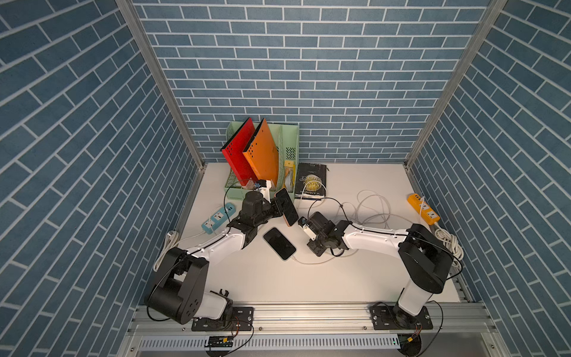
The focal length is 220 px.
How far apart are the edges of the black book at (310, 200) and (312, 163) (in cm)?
23.0
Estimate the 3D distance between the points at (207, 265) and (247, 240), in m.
0.197
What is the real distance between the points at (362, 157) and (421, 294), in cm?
81.9
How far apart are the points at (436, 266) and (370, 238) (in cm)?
14.9
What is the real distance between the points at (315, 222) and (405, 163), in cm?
83.6
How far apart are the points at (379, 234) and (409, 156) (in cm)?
84.4
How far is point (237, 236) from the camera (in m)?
0.610
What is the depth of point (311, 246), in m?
0.804
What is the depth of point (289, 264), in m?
0.878
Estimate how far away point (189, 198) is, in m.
1.136
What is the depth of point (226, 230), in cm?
61.3
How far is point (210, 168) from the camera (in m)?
1.224
